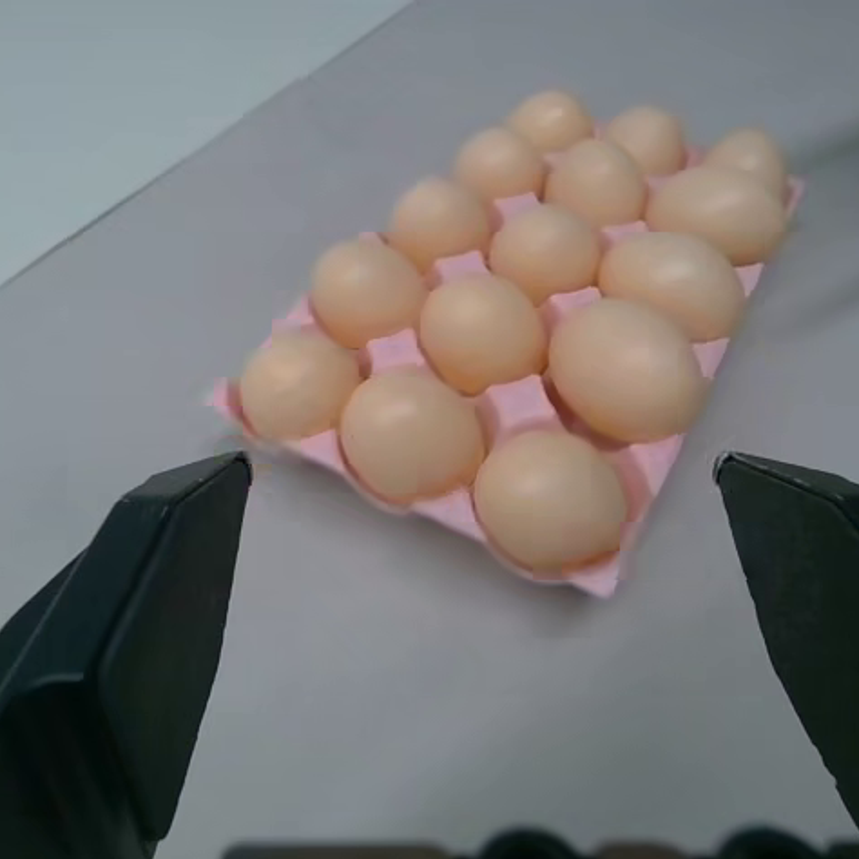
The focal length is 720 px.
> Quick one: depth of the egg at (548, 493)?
Maybe 183 mm.
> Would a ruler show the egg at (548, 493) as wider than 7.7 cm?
no
